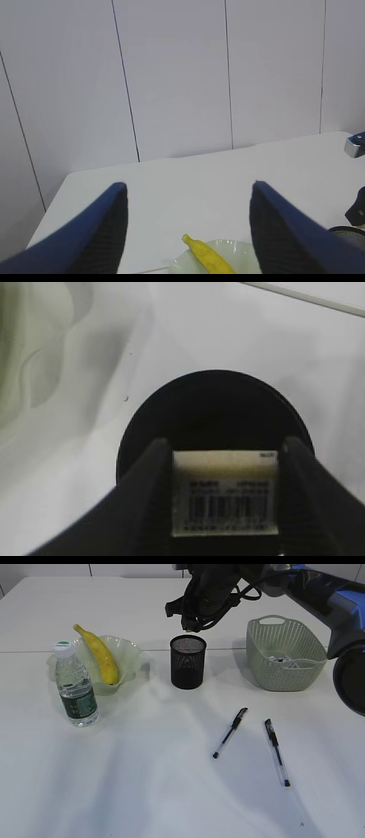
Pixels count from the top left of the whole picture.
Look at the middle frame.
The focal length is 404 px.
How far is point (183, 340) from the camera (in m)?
0.295
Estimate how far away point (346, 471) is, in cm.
26.4
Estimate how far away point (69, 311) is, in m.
0.259
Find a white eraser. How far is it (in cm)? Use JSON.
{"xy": [227, 493], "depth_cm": 11.0}
